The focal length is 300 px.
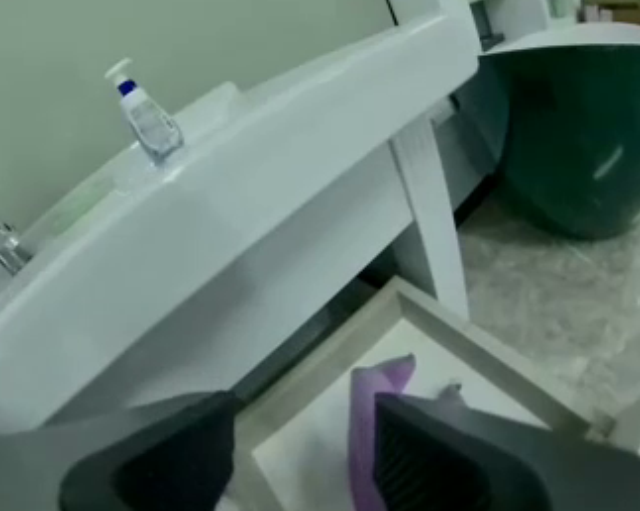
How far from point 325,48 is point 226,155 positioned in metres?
0.935

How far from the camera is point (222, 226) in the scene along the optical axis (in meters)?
0.121

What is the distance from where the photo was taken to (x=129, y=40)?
52.8cm

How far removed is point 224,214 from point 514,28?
210.2 centimetres

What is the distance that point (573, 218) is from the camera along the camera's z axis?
75.4cm

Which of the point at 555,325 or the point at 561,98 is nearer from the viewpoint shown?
the point at 561,98

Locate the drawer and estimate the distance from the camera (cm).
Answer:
(506, 357), 22.1 cm

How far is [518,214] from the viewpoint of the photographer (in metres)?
0.988

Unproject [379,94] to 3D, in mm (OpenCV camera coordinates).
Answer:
(32, -84, 143)

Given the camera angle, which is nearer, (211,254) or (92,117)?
(211,254)

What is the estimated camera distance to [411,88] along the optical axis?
0.503ft

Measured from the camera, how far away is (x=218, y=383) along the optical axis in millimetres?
190

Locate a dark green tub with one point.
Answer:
[595, 141]

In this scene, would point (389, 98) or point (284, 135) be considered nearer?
point (284, 135)

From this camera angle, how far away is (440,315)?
0.877 ft

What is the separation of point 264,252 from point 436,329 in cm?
20.1

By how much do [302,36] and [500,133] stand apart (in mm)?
624

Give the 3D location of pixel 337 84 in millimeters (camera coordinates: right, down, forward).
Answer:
(9, -81, 129)

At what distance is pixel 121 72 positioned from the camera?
0.356m
